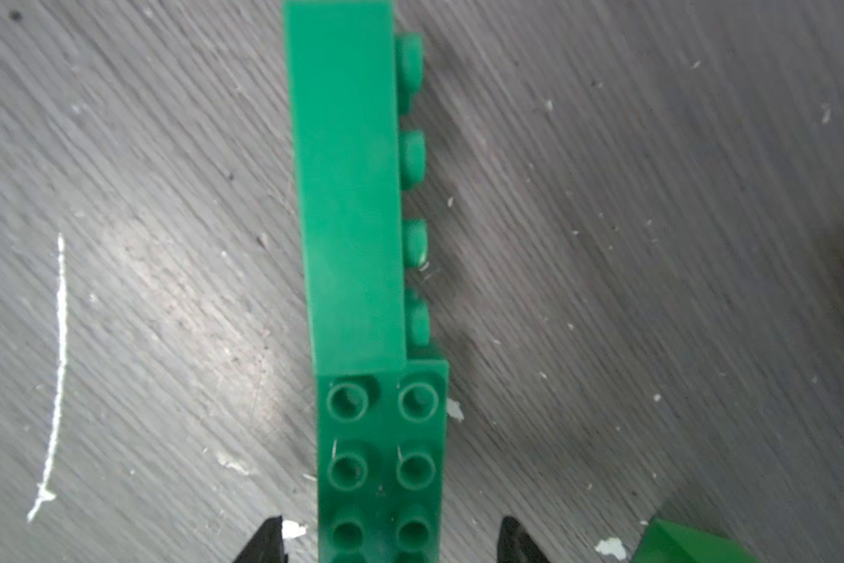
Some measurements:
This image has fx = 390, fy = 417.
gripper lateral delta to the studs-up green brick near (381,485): 0.2 inches left
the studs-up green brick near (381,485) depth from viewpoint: 3.6 inches
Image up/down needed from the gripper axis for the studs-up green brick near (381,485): up
